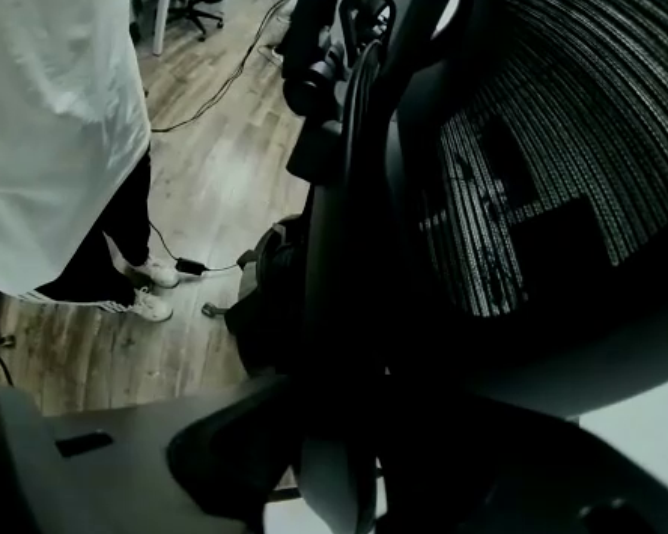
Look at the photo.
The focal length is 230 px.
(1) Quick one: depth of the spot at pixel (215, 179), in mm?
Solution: 1103 millimeters
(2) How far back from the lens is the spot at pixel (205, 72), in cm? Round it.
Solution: 124 centimeters
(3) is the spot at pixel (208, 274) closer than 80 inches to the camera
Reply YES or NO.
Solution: YES
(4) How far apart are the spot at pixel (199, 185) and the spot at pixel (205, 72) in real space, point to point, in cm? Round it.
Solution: 105 centimeters
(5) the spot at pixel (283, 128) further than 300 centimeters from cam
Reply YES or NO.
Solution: NO
